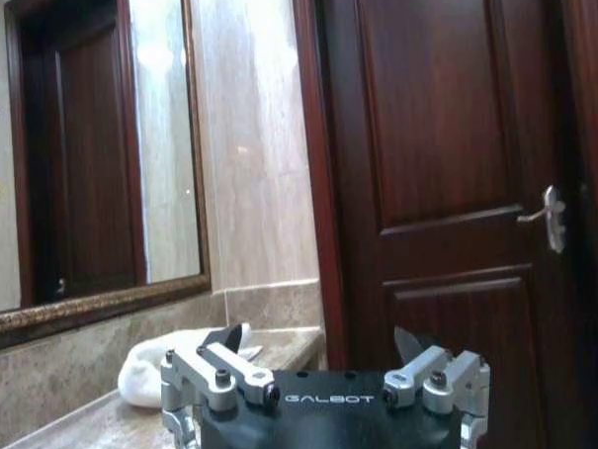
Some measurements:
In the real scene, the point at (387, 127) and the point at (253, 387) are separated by 110.0 centimeters, point to point.
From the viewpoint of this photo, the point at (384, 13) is 114.6 centimeters away.
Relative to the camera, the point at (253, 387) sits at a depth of 12.9 centimeters.
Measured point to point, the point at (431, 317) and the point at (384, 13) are 81.2 centimeters apart.
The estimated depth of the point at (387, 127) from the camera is 113.3 centimeters.
